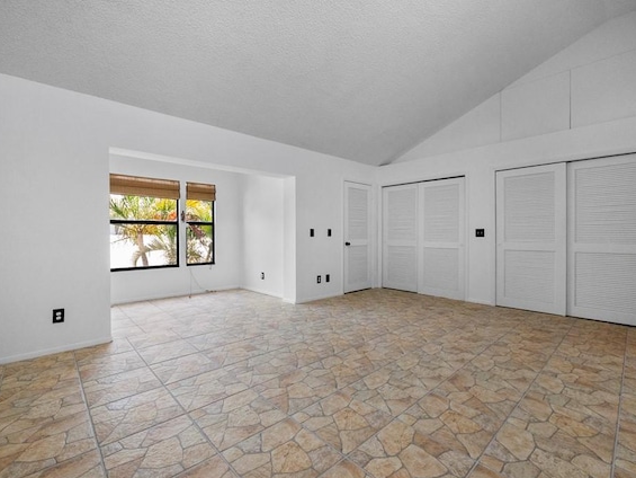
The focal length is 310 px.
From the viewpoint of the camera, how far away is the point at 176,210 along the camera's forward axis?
217 inches

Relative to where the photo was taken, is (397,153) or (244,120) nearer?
(244,120)

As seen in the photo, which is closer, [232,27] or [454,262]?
[232,27]

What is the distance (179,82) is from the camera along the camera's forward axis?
308 cm

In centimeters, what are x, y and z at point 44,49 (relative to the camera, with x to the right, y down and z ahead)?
(-222, -154, 244)

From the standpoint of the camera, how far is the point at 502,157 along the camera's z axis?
15.2 ft

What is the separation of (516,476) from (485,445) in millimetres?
211

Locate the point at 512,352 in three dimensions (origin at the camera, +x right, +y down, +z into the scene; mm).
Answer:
(1821, 1064, 2924)

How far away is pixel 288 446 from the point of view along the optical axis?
1.62m

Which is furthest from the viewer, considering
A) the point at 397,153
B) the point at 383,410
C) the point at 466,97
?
the point at 397,153

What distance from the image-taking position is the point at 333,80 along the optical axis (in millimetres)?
3587

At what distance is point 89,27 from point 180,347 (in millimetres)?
2839

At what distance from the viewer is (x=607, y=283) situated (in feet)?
12.7

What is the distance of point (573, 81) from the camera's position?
4121 millimetres

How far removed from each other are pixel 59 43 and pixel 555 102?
5.57m

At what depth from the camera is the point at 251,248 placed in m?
6.11

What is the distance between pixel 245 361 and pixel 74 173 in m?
2.45

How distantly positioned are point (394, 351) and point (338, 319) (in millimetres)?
1149

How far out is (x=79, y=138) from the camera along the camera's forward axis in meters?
2.94

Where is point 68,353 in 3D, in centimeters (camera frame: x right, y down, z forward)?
(-239, 109, 284)

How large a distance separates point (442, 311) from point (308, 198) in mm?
2631

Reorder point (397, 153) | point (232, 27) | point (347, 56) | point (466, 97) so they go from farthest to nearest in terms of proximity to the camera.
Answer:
point (397, 153)
point (466, 97)
point (347, 56)
point (232, 27)

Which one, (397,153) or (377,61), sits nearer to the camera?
(377,61)
